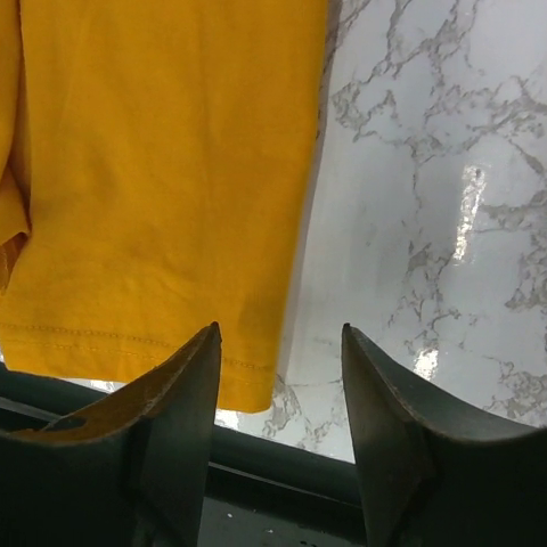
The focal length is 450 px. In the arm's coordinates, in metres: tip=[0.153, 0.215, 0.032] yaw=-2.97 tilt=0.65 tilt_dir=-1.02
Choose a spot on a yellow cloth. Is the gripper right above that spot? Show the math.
Yellow cloth: pixel (120, 147)
Where the gripper would land: (297, 312)
Error right in the picture ≈ -0.064 m
Error up in the picture ≈ 0.062 m
Picture right, in the arm's axes = (cos(yaw), sin(yaw)) = (cos(-2.97), sin(-2.97)) = (-0.985, -0.171)
Picture up, in the arm's axes = (-sin(yaw), cos(yaw)) = (0.171, -0.985)
Move = error right · picture right + error up · picture up = -0.064 · (-0.985, -0.171) + 0.062 · (0.171, -0.985) = (0.074, -0.050) m
New position = tip + move = (0.153, 0.215) + (0.074, -0.050) = (0.227, 0.165) m
Distance to move = √(0.074² + (-0.050)²) = 0.089 m
Lined up (within 0.02 m)? 0.089 ≥ 0.02, so no
